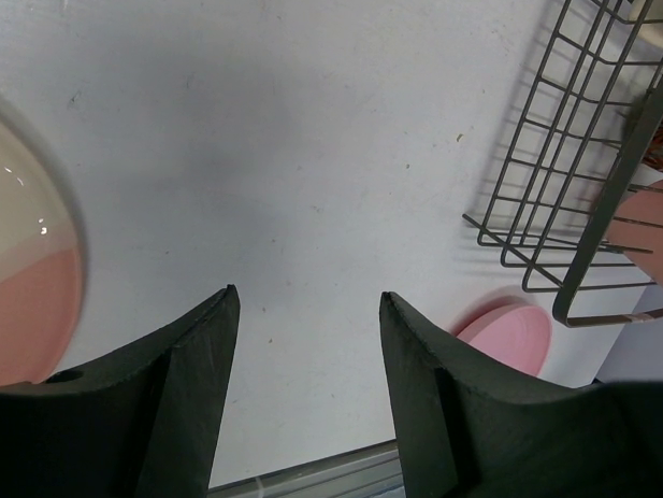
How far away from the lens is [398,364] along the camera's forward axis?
0.384 ft

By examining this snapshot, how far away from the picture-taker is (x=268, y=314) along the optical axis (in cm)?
28.9

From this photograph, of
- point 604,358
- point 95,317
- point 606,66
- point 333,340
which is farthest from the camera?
point 604,358

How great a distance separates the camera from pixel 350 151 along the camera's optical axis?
0.269 m

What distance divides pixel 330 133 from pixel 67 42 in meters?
0.139

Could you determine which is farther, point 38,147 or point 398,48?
point 398,48

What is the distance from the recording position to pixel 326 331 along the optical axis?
1.071ft

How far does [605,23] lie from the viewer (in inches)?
13.55

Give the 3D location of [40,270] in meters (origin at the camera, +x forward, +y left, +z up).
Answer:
(0.197, 0.139, -0.010)

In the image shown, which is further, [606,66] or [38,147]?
[606,66]

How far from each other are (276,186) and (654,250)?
1.261 ft

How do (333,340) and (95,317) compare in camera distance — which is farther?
(333,340)

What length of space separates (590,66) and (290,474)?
44.5 cm

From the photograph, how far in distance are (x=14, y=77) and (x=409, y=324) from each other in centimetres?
18.3

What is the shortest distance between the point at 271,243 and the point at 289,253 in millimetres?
16

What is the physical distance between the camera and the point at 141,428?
73 mm

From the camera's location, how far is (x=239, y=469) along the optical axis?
338mm

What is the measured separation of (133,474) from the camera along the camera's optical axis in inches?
2.79

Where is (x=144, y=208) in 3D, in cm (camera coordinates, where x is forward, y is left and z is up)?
(21.5, 9.7, 2.1)

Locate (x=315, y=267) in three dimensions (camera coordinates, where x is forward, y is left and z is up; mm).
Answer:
(294, 11, -13)

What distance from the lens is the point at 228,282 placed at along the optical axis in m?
0.261

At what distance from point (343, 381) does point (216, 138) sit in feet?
0.770

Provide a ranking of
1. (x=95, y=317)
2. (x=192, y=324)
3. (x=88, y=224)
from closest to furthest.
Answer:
(x=192, y=324) < (x=88, y=224) < (x=95, y=317)
